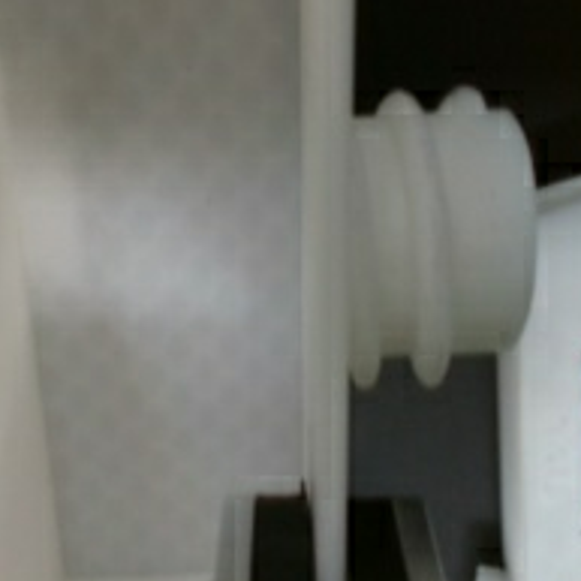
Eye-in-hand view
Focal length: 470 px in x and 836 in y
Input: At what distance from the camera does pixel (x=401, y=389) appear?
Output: Pixel (x=401, y=389) sits about 10.9 cm away.
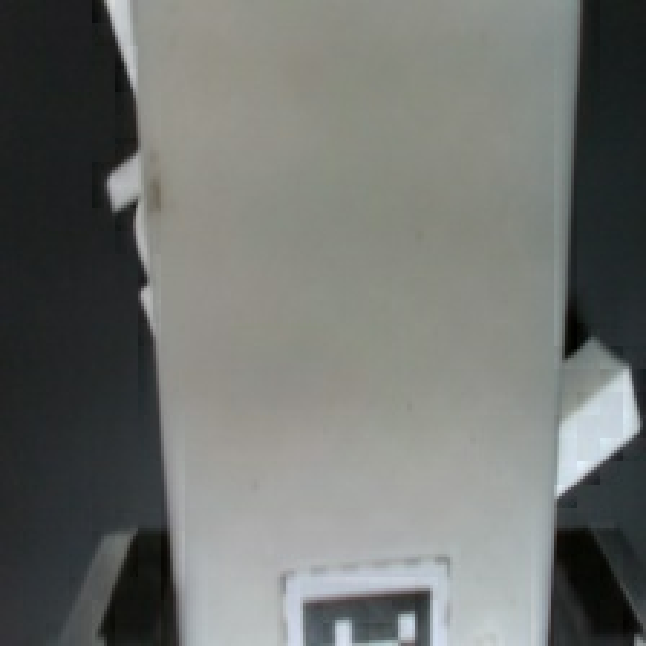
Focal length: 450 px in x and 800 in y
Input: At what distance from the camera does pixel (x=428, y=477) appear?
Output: Pixel (x=428, y=477) sits about 6.5 cm away.
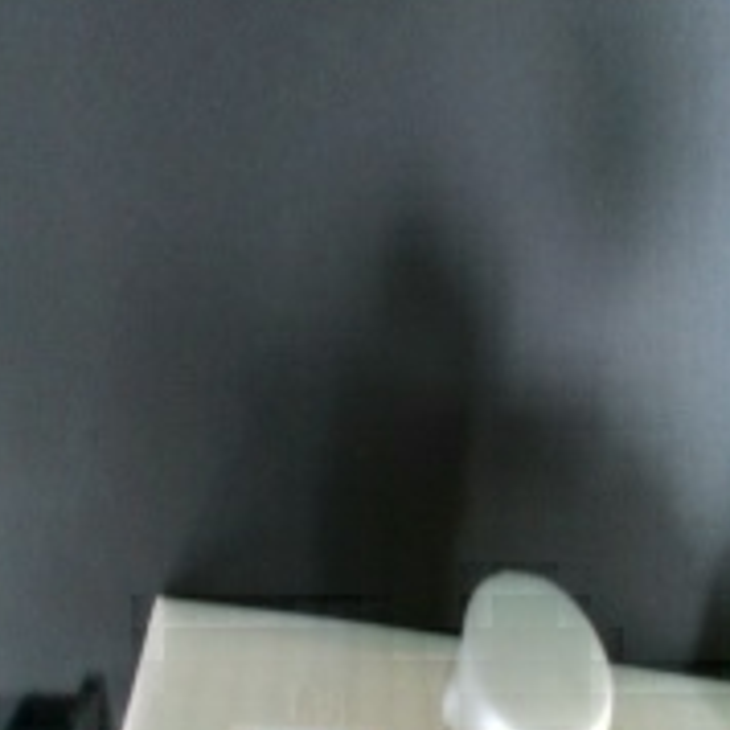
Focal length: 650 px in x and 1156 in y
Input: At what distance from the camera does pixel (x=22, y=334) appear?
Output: Pixel (x=22, y=334) sits about 10.7 cm away.
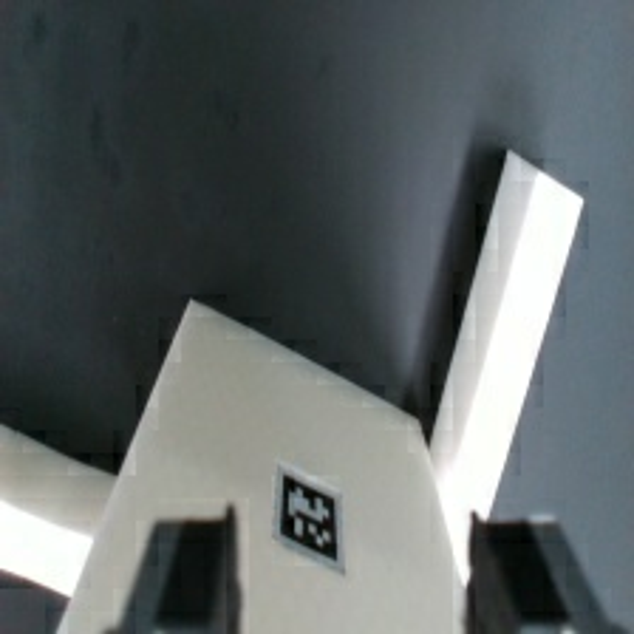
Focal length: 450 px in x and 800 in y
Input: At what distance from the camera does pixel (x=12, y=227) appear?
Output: Pixel (x=12, y=227) sits about 20.5 cm away.
